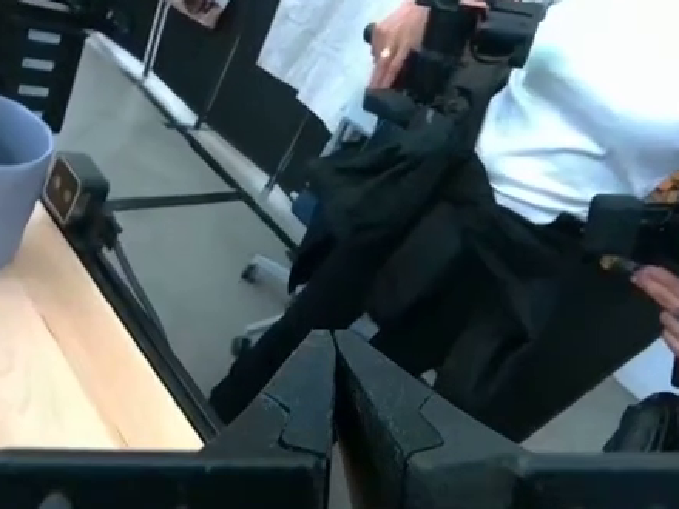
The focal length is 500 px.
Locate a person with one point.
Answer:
(597, 124)

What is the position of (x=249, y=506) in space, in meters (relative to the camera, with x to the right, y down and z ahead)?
(-0.006, 0.018, 0.035)

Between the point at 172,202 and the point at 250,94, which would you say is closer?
the point at 172,202

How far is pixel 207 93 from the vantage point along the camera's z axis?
2.602 metres

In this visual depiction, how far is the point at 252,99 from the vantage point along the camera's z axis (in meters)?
2.424

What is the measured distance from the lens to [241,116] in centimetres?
249.3

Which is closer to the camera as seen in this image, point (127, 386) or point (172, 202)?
point (127, 386)

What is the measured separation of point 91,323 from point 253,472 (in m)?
0.354

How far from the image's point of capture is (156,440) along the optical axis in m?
0.303

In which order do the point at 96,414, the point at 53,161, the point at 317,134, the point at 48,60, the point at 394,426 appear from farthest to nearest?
the point at 317,134, the point at 48,60, the point at 53,161, the point at 96,414, the point at 394,426

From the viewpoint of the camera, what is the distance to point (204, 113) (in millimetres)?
2637

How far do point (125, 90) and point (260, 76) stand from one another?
30.39 inches

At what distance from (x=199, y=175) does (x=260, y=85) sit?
52.2cm

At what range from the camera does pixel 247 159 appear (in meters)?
2.510

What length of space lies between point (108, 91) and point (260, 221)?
107.4cm

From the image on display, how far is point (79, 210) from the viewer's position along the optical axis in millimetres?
382

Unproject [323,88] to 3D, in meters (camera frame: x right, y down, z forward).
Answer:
(-0.073, -0.690, 2.099)

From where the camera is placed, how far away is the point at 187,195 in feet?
6.815
